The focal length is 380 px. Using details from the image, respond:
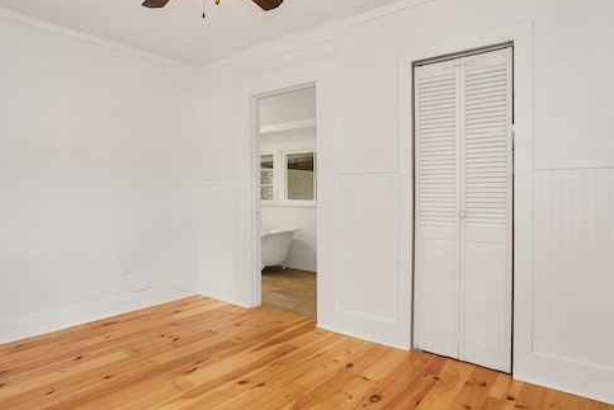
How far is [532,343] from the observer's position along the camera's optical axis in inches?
99.6

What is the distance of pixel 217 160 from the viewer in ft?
13.8

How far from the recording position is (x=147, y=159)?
3870mm

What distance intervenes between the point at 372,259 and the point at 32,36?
335cm

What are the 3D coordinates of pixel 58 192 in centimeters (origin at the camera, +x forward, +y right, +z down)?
(316, -218, -11)

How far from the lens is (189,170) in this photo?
4305 millimetres

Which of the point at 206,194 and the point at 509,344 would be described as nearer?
the point at 509,344

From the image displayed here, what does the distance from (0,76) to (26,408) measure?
2.43m

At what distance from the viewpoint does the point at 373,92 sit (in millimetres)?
3090

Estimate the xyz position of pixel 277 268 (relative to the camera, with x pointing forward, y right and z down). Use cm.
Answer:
(614, -50, 101)

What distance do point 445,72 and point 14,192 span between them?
11.3 ft

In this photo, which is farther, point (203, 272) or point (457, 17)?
point (203, 272)

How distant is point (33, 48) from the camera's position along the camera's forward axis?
2960 mm

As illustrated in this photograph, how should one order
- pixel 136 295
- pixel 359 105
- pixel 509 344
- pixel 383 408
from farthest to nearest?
pixel 136 295, pixel 359 105, pixel 509 344, pixel 383 408

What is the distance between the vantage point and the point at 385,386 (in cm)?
243

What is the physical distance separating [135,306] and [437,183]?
3046 millimetres

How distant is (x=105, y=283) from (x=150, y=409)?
1.82 metres

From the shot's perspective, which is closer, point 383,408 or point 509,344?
point 383,408

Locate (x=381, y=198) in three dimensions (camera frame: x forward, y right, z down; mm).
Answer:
(3086, 572, -53)

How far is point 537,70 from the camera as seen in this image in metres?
2.48

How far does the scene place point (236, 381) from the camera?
241 centimetres

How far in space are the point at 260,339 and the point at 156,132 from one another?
239 cm

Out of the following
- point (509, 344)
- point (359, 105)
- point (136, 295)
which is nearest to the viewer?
point (509, 344)
